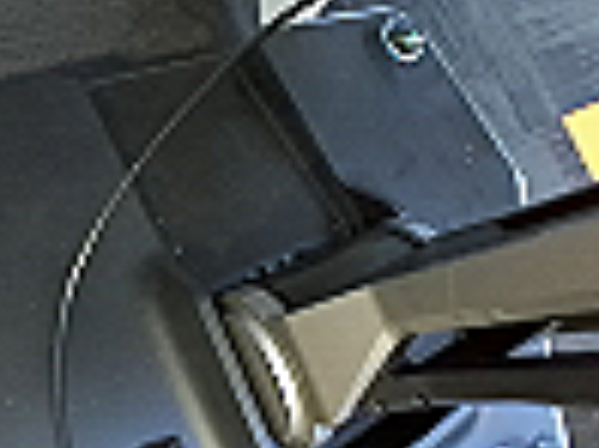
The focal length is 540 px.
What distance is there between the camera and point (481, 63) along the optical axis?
3.738ft

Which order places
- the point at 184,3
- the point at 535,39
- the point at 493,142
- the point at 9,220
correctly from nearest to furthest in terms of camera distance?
the point at 9,220 < the point at 493,142 < the point at 184,3 < the point at 535,39

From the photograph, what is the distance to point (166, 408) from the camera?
15.46 inches

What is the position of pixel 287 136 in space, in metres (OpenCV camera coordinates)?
(-0.014, -0.093, 0.578)

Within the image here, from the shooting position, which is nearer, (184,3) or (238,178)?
(238,178)

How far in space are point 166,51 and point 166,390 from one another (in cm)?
58.6

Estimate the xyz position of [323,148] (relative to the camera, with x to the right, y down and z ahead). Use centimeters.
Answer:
(2.3, -7.6, 55.6)

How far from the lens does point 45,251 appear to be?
1.312 ft

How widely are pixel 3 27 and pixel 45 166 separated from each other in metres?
0.411

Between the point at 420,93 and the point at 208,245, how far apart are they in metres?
0.321

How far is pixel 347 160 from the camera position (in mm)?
563

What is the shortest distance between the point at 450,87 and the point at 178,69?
12.74 inches

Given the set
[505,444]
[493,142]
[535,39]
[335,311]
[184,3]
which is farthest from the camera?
[535,39]

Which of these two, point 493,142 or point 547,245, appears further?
point 493,142

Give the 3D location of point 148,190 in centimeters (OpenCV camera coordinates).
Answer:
(-14.0, -3.1, 49.2)

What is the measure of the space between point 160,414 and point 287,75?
361mm

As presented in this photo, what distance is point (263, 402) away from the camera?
1.239ft

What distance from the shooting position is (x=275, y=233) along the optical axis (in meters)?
0.521

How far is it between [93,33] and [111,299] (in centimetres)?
52.2

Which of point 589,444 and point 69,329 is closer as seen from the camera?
point 69,329

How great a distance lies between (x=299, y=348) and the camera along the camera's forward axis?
34.2 cm

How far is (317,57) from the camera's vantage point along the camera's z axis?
60.3 centimetres

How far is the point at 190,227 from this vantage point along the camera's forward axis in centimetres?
48.9
